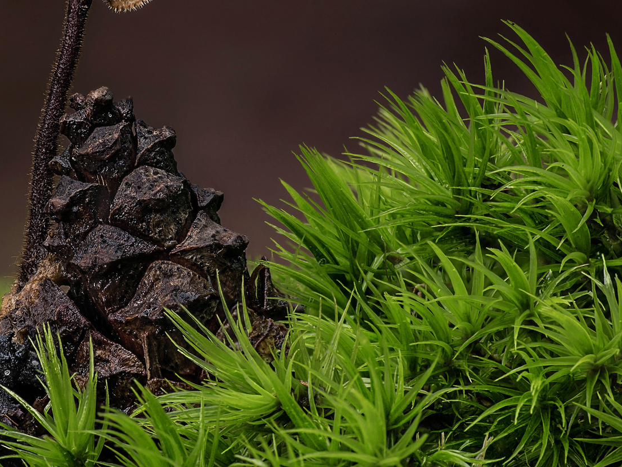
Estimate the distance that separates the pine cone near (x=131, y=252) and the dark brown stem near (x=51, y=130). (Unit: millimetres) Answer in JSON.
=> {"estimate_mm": 22}
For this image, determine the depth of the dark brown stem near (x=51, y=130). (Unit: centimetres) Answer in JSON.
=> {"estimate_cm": 11.2}
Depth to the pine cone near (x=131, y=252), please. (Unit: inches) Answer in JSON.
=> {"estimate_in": 3.9}
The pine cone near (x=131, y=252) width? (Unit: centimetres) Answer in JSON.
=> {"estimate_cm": 2.7}
